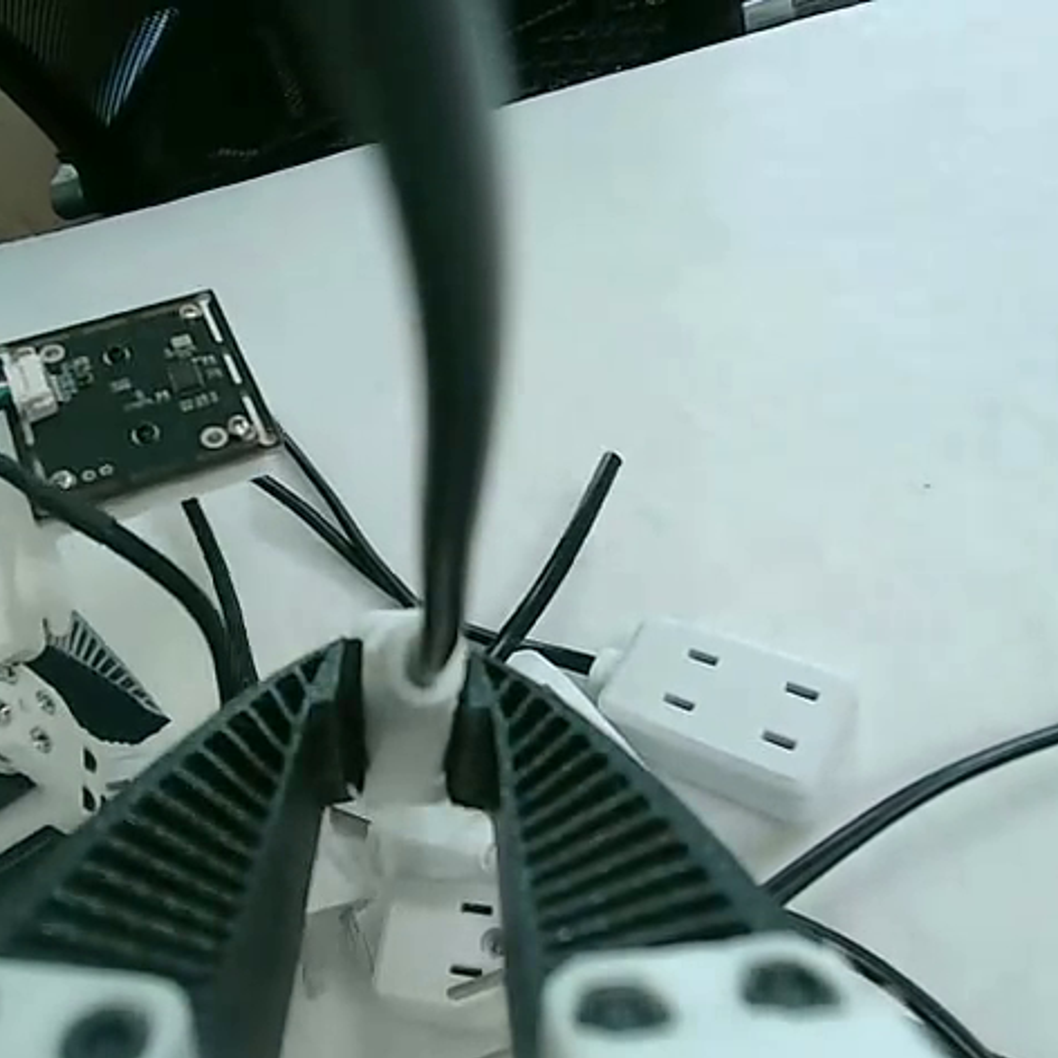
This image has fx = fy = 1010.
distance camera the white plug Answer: 12.8 cm
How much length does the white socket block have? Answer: 5.7 cm
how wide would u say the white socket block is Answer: 3.4 cm
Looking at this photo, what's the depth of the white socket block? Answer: 21.1 cm
